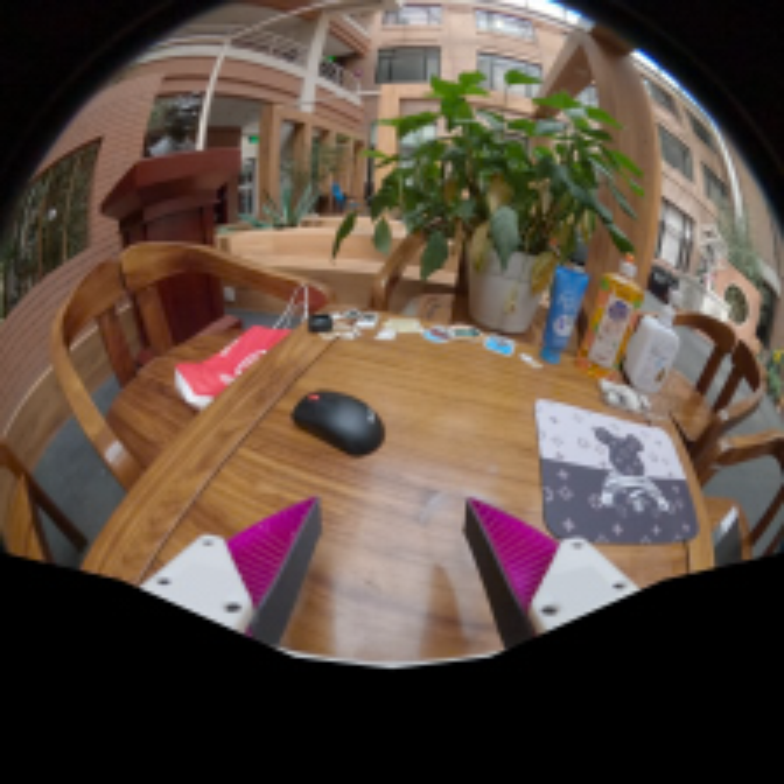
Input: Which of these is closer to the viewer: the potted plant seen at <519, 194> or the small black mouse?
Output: the small black mouse
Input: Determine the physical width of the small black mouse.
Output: 53mm
